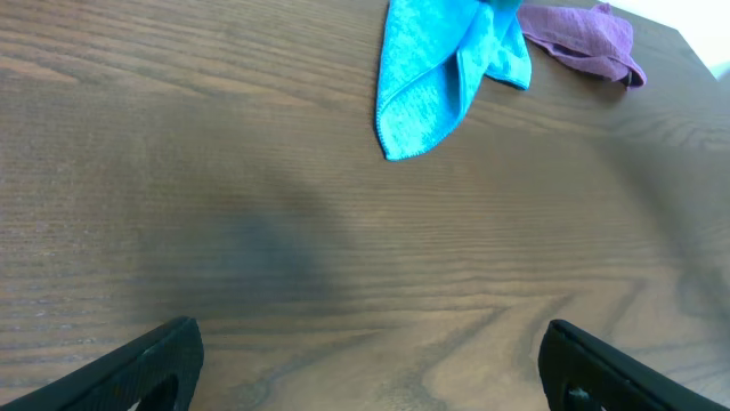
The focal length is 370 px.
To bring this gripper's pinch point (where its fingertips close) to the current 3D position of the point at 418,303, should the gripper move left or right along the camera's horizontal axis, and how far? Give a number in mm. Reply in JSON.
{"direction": "right", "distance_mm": 36}

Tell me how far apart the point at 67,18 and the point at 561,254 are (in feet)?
1.414

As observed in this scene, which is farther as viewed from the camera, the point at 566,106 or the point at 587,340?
the point at 566,106

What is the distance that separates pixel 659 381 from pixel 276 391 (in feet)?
0.601

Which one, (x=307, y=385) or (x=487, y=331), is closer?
(x=307, y=385)

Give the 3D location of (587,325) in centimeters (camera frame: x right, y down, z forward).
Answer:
(18.8, 10.2, 31.3)

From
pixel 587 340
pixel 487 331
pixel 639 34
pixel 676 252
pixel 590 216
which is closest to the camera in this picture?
pixel 587 340

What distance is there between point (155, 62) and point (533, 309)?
0.343m

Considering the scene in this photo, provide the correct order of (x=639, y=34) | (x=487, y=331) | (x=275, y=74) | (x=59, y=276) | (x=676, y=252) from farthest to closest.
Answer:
(x=639, y=34) → (x=676, y=252) → (x=275, y=74) → (x=487, y=331) → (x=59, y=276)

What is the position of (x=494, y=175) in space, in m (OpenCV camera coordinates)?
(0.121, -0.029, 0.354)

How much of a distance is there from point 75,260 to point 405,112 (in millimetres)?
263

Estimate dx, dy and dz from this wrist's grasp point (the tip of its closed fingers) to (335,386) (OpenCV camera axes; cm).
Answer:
(-1.7, 7.0, 11.8)

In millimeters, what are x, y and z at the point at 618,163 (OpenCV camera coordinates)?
(314, -53, 459)

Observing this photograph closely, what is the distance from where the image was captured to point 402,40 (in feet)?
1.229

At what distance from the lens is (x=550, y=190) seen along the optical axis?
1.241 feet

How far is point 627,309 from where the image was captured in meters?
0.343

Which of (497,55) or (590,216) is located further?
(497,55)

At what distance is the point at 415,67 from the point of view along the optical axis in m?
0.359

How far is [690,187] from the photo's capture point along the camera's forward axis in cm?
50.7

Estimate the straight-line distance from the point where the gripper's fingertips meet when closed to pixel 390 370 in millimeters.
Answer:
152

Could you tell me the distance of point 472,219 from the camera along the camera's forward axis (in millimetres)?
316

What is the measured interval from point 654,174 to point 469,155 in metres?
0.312

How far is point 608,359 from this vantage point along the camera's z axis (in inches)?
2.81

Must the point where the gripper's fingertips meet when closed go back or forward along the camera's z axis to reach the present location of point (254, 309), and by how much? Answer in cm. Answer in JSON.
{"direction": "forward", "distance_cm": 11.9}

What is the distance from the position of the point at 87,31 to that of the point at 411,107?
25.3 cm

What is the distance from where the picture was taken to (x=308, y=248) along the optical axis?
9.65 inches

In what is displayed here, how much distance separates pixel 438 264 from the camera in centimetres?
28.0
